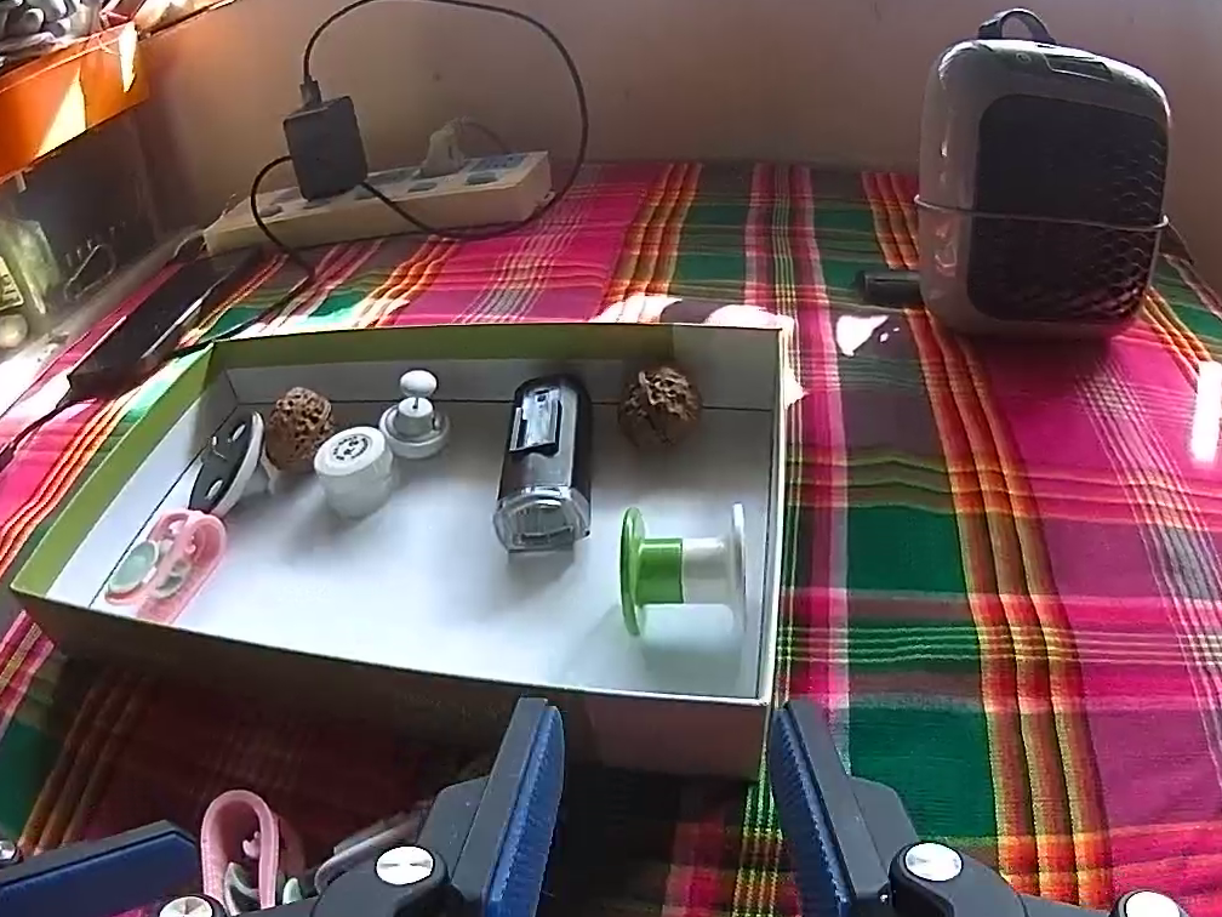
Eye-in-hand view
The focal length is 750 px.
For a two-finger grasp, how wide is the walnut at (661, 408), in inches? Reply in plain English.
The breadth of the walnut at (661, 408) is about 1.1 inches.
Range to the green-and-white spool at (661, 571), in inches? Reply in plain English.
Along the camera's viewing axis, the green-and-white spool at (661, 571) is 7.2 inches out.
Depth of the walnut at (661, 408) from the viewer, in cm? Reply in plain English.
The walnut at (661, 408) is at a depth of 23.8 centimetres.
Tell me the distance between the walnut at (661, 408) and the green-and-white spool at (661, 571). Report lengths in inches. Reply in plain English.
The vector from the walnut at (661, 408) to the green-and-white spool at (661, 571) has a length of 2.9 inches.
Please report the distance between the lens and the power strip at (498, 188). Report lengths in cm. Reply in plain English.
Along the camera's viewing axis, the power strip at (498, 188) is 41.1 centimetres out.
